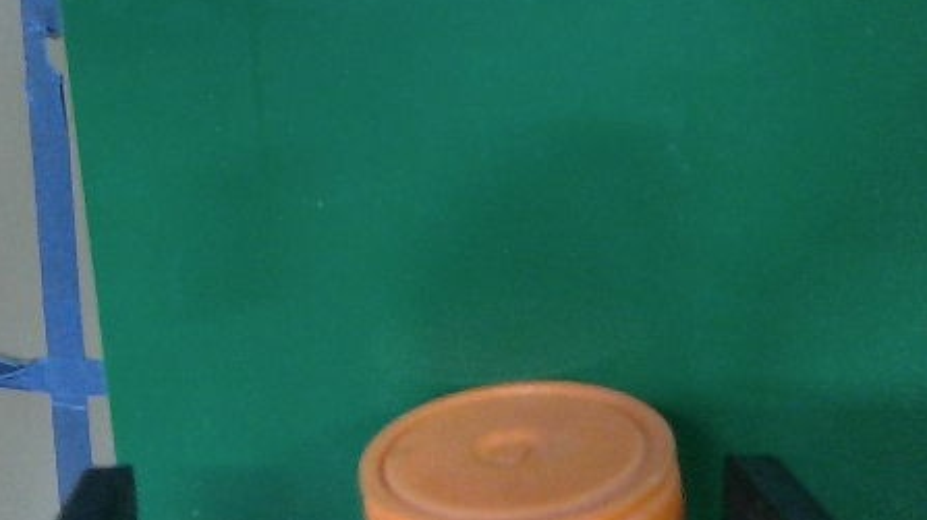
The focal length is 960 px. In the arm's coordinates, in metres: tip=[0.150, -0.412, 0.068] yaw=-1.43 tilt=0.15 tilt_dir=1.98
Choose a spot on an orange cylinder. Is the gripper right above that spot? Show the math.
Orange cylinder: at (525, 471)
Spot straight below the gripper: (425, 490)
Offset right in the picture ≈ 0.016 m
Offset up in the picture ≈ 0.011 m
Picture right, in the arm's axes = (cos(yaw), sin(yaw)) = (cos(-1.43), sin(-1.43)) = (0.140, -0.990)
Picture up, in the arm's axes = (-sin(yaw), cos(yaw)) = (0.990, 0.140)
Move = offset right * picture right + offset up * picture up = 0.016 * (0.140, -0.990) + 0.011 * (0.990, 0.140) = (0.013, -0.014) m
Goal = tip + move = (0.150, -0.412) + (0.013, -0.014) = (0.163, -0.426) m
Length of the move = sqrt(0.013^2 + (-0.014)^2) = 0.019 m
Lined up (within 0.02 m)? 0.019 < 0.02, so yes
